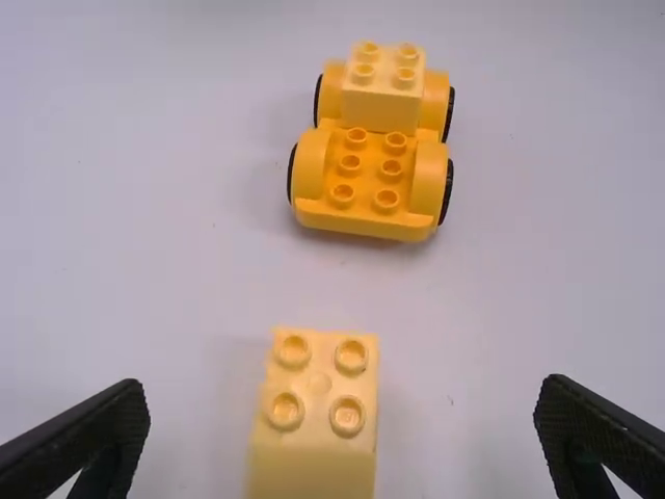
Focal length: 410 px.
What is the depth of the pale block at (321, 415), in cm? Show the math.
Actual size: about 3.1 cm
Edge pixels: (255, 413), (378, 417)
Size in pixels = sqrt((378 - 255)^2 + (417 - 413)^2) = 123 px
Distance = focal length * actual size / size in pixels = 410 * 3.1 / 123 = 10.3 cm
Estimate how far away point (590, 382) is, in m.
0.13
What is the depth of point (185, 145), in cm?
19.5
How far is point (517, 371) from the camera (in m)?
0.13
